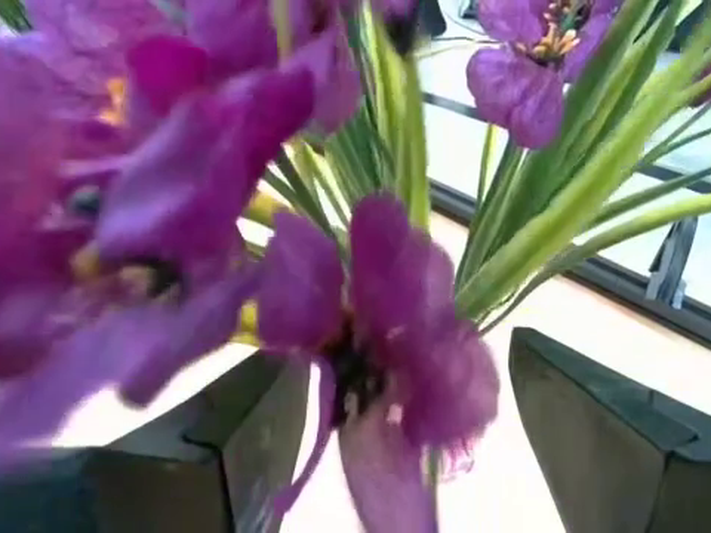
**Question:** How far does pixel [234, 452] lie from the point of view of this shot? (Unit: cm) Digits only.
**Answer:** 6.3

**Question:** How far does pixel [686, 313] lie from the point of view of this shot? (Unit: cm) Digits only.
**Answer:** 32.8

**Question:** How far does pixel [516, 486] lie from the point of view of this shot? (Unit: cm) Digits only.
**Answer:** 28.6

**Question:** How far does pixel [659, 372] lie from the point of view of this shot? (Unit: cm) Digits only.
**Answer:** 32.2

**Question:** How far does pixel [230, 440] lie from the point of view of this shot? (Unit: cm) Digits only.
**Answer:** 6.2

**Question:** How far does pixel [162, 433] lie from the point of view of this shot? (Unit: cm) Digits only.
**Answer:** 6.2

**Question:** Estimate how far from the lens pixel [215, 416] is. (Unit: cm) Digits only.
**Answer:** 6.6

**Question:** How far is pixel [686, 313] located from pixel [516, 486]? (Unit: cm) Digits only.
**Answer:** 17.3

